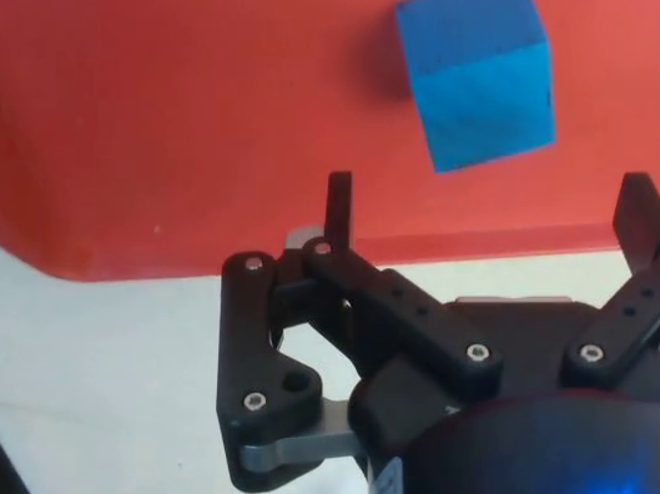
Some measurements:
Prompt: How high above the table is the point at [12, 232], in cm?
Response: 3.1 cm

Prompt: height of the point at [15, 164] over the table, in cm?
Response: 1.6 cm

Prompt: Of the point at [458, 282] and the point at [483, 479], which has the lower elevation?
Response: the point at [458, 282]

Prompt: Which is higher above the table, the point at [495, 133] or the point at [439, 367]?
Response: the point at [439, 367]

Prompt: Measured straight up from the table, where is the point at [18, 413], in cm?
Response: 0.0 cm

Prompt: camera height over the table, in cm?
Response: 28.1 cm

